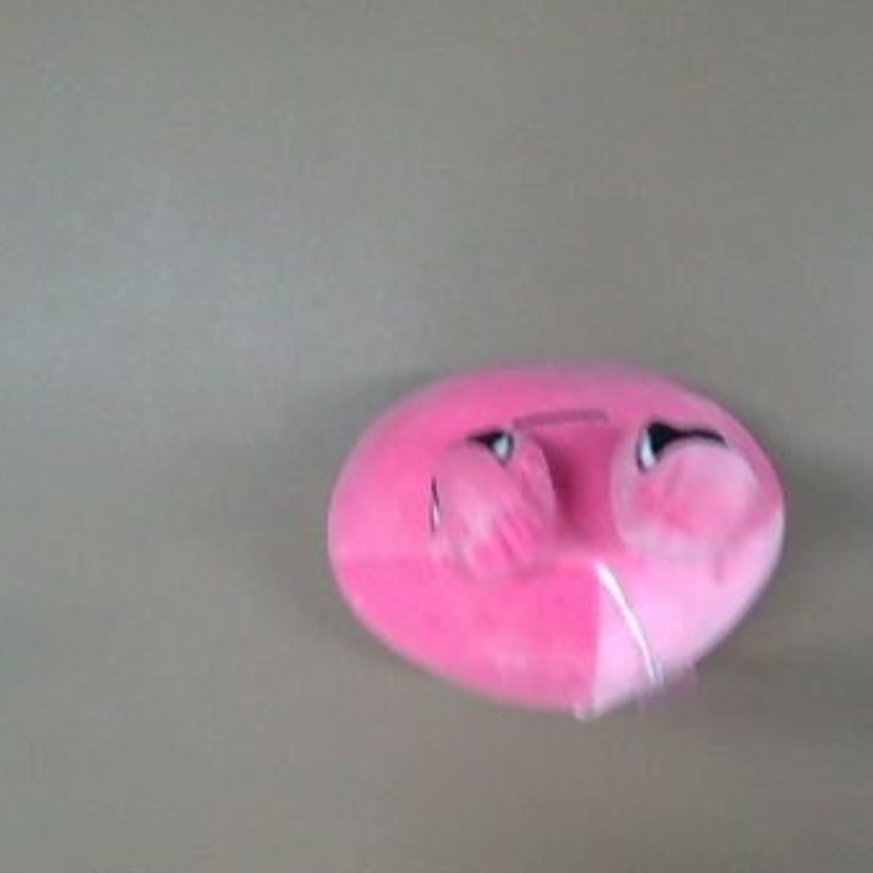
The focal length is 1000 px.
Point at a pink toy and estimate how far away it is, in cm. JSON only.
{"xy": [556, 528], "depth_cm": 35.1}
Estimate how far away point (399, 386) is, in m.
0.49
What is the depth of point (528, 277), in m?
0.48
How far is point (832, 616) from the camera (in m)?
0.51
